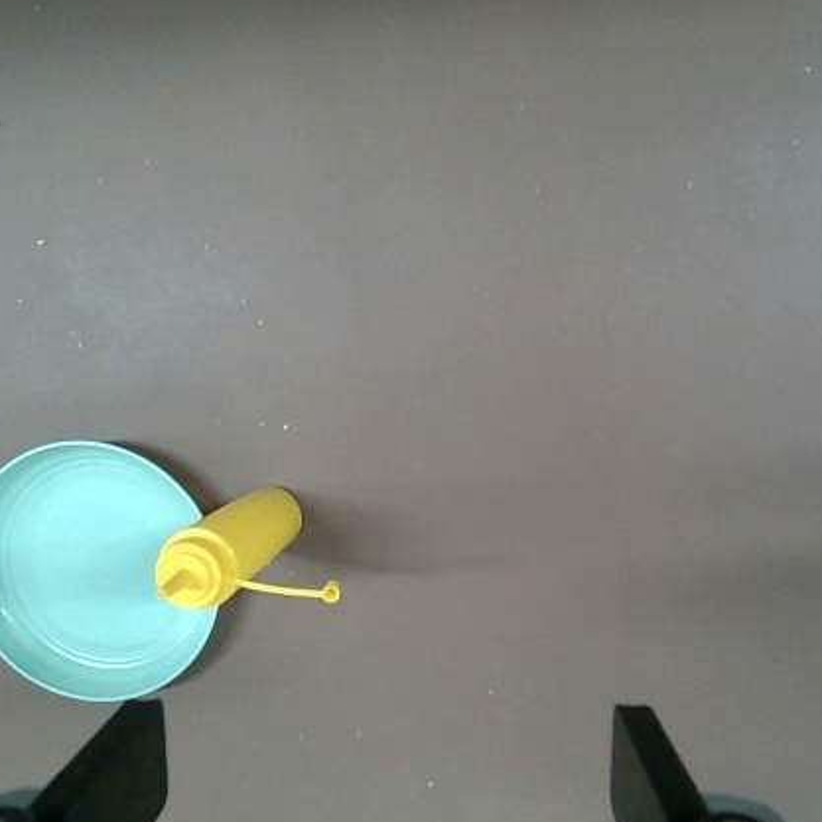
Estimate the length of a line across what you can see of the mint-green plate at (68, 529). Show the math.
Physical span ≈ 19.8 cm
Opposite edges: (64, 441), (106, 700)
Span in the image = √((106 - 64)² + (700 - 441)²) = 262 px
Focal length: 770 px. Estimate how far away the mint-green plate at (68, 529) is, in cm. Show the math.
Depth = focal length × physical span / span in the image = 770 × 19.8 / 262 = 58.2 cm
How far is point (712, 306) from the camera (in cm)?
52.2
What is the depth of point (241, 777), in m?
0.599
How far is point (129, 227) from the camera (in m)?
0.547
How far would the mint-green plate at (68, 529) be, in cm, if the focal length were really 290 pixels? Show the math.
Depth = focal length × physical span / span in the image = 290 × 19.8 / 262 = 21.9 cm
